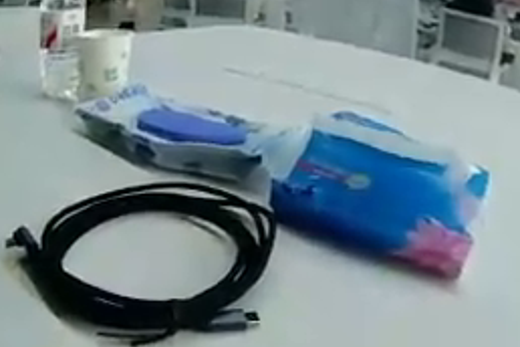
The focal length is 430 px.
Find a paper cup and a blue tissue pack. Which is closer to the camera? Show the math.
Paper cup: pixel (105, 47), depth ≈ 43.1 cm
Blue tissue pack: pixel (383, 192), depth ≈ 26.8 cm
Compare the depths: 26.8 < 43.1
Closer to the camera: blue tissue pack
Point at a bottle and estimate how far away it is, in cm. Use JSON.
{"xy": [65, 1], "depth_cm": 43.9}
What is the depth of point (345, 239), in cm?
27.3
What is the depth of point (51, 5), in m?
0.435
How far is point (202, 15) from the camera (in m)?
2.886
